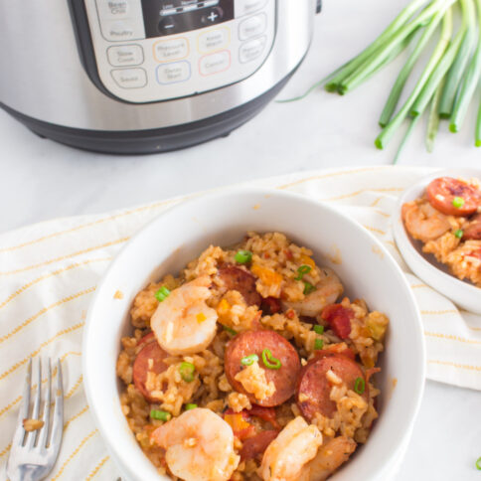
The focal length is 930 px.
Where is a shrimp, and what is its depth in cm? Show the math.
Position in the image: (186, 319)
Opposite edges: (172, 354), (204, 275)
Size in the image = sqrt((204 - 172)^2 + (354 - 275)^2) = 85 px
Actual size: about 4.0 cm
Depth = focal length * actual size / size in the image = 930 * 4.0 / 85 = 43.8 cm
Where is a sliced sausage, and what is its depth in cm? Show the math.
Position in the image: (272, 375)
Opposite edges: (232, 339), (294, 388)
Size in the image = sqrt((294 - 232)^2 + (388 - 339)^2) = 79 px
Actual size: about 3.8 cm
Depth = focal length * actual size / size in the image = 930 * 3.8 / 79 = 44.7 cm
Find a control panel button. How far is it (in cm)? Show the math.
Position in the image: (121, 30)
Opposite edges: (101, 28), (143, 32)
Size in the image = sqrt((143 - 101)^2 + (32 - 28)^2) = 42 px
Actual size: about 2.3 cm
Depth = focal length * actual size / size in the image = 930 * 2.3 / 42 = 50.9 cm
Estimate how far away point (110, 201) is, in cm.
61.7
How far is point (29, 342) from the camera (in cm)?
51.6
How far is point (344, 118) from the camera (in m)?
0.677
